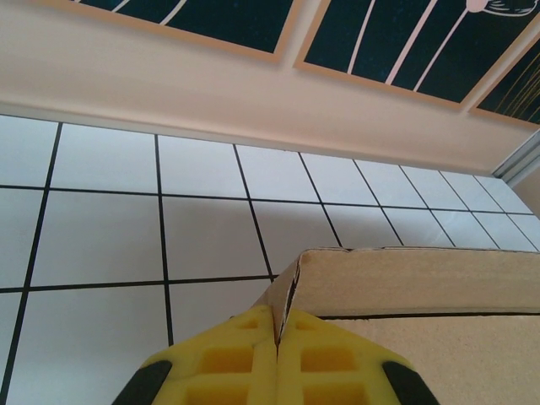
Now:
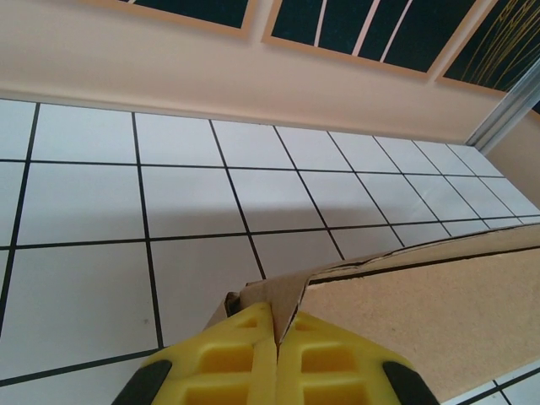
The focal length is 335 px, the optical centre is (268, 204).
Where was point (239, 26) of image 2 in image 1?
[271, 51]
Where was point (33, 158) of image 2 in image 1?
[52, 184]
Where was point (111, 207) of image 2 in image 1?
[130, 244]
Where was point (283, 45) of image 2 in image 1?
[315, 71]
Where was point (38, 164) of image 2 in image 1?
[56, 192]
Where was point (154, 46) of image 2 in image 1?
[183, 68]
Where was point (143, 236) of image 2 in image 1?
[161, 278]
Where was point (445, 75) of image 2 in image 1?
[478, 106]
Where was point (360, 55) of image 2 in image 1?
[394, 83]
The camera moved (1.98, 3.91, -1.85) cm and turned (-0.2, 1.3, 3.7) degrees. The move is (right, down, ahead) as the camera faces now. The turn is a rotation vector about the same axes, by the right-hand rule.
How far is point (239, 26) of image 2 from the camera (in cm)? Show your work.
Match in image 1: (271, 51)
Lens distortion: small
Corrected for the turn = (271, 51) rotated by (0.2, -1.3, -3.7) degrees = (253, 50)
Disparity in y = 50 - 26 = 24 px
Pixels from centre = 50 - 204 = -154 px
Depth = (focal length * move down - pixels from centre * move ahead) / disparity = (335 * 3.91 - (-154) * (-1.85)) / 24 = (1309.85 - 284.9) / 24 = 1024.95 / 24 = 42.7 cm
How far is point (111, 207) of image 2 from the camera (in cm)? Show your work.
Match in image 1: (130, 244)
Lens distortion: small
Corrected for the turn = (130, 244) rotated by (0.2, -1.3, -3.7) degrees = (124, 252)
Disparity in y = 252 - 207 = 45 px
Pixels from centre = 252 - 204 = 48 px
Depth = (focal length * move down - pixels from centre * move ahead) / disparity = (335 * 3.91 - 48 * (-1.85)) / 45 = (1309.85 - (-88.8)) / 45 = 1398.65 / 45 = 31.1 cm
